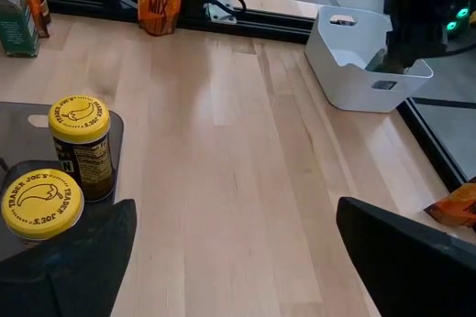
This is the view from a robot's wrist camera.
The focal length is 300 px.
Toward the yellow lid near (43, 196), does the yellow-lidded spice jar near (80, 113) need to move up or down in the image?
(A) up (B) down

B

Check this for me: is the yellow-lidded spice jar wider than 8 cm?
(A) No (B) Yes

A

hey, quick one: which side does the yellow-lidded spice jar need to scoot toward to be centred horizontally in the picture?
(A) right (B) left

A

